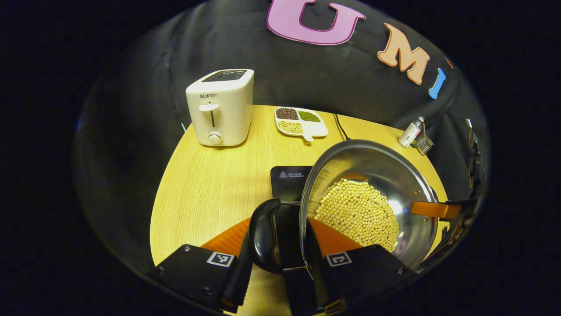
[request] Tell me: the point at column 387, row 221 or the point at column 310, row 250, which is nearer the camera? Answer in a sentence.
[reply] The closer one is the point at column 310, row 250.
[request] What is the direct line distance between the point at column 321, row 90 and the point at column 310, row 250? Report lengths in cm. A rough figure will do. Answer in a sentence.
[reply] My estimate is 51 centimetres.
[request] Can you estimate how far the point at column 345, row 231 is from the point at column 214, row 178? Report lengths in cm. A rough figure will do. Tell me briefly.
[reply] Roughly 24 centimetres in a straight line.
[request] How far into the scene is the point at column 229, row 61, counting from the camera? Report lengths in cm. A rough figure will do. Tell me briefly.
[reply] Roughly 31 centimetres.
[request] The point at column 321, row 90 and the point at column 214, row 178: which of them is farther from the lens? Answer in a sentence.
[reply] The point at column 321, row 90 is further away.
